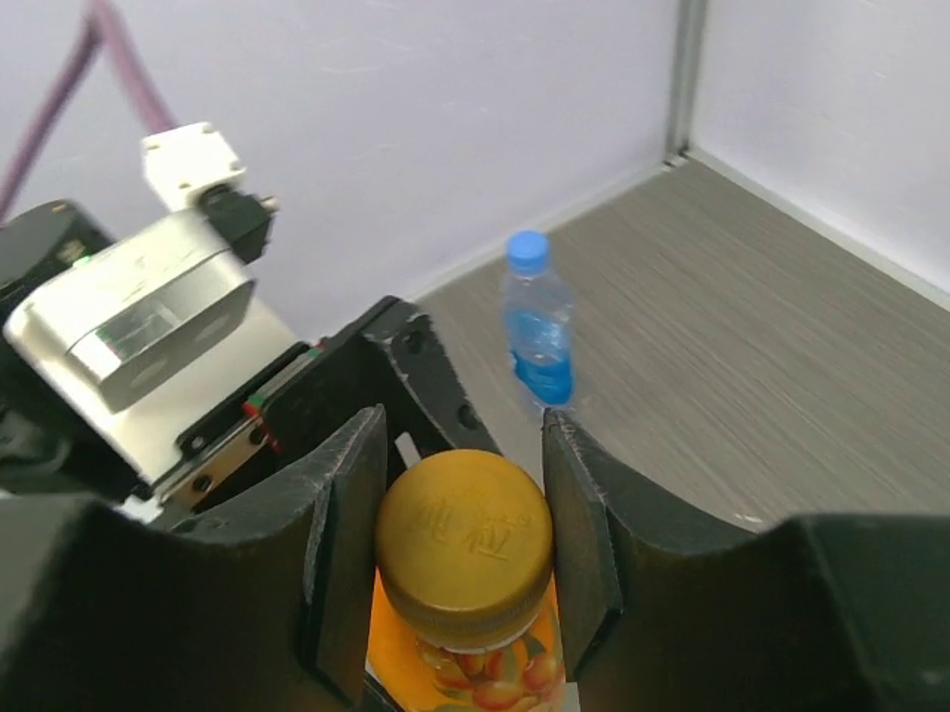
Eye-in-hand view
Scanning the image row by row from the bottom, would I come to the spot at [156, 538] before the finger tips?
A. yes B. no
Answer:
A
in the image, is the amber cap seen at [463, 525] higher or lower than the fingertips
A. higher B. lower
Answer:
B
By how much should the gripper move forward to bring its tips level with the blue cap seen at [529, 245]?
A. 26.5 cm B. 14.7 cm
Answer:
A
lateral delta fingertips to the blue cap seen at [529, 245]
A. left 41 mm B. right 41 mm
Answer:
B
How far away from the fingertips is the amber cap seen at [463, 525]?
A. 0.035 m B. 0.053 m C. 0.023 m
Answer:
A
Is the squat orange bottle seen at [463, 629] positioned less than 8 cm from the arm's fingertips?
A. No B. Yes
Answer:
B
